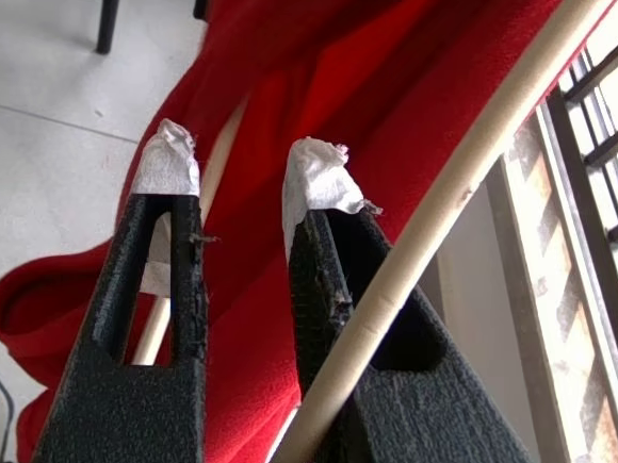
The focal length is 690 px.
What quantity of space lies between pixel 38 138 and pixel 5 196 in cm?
13.4

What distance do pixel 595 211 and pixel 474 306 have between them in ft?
0.70

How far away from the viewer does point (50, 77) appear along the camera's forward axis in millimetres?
1202

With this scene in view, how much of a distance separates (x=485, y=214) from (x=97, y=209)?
612mm

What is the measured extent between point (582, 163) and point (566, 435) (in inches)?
16.07

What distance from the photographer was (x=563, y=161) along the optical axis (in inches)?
44.20

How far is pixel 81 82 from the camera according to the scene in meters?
1.22

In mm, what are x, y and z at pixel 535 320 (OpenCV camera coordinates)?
(285, 113, 963)

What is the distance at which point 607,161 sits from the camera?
1.07 meters

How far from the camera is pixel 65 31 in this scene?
50.19 inches

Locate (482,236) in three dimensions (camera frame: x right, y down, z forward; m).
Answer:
(0.256, 0.005, 1.115)

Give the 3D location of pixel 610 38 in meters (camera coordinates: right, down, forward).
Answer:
(0.473, -0.311, 1.178)

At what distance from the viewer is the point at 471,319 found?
1.10 meters

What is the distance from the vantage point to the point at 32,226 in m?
1.03

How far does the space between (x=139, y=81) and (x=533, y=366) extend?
0.83 meters

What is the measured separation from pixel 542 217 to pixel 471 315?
0.18 metres

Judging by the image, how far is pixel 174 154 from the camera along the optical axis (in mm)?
109

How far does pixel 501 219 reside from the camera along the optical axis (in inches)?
42.52
